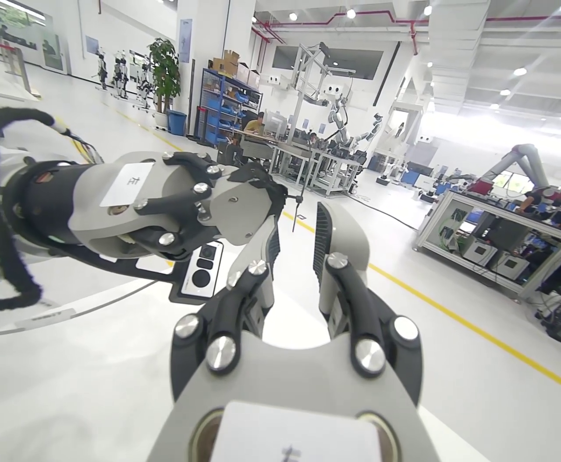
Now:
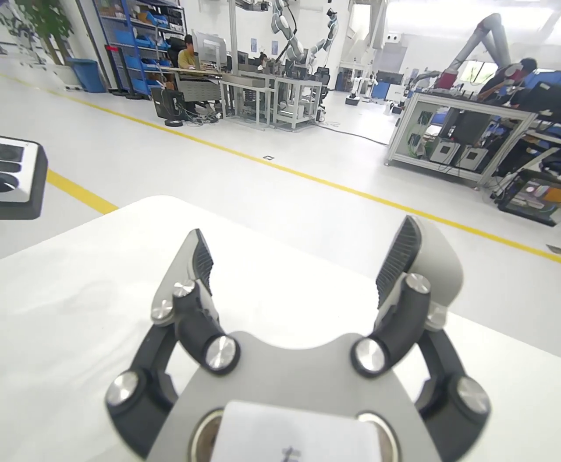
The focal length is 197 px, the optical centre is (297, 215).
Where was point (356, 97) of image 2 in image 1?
[386, 178]
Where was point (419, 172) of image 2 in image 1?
[451, 267]
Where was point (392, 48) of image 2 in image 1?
[423, 146]
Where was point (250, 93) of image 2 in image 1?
[295, 159]
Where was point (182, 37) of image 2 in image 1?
[255, 112]
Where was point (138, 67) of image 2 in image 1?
[215, 124]
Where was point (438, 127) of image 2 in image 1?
[472, 226]
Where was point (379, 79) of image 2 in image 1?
[410, 168]
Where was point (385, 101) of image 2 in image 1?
[414, 187]
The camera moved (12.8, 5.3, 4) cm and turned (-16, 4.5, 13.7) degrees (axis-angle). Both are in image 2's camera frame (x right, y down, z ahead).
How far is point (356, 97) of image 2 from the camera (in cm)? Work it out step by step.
In image 1: (386, 178)
Lens distortion: small
Without the rotation = (386, 178) rotated by (16, -4.5, -13.7) degrees = (358, 98)
Shift in x = 358 - 356 = 2 px, too small to triangulate
Depth by eye: about 573.0 cm
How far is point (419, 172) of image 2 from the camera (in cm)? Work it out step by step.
In image 1: (451, 267)
Lens distortion: small
Without the rotation = (451, 267) rotated by (16, -4.5, -13.7) degrees = (427, 177)
Shift in x = 427 - 419 = 8 px, too small to triangulate
Depth by eye: about 277.9 cm
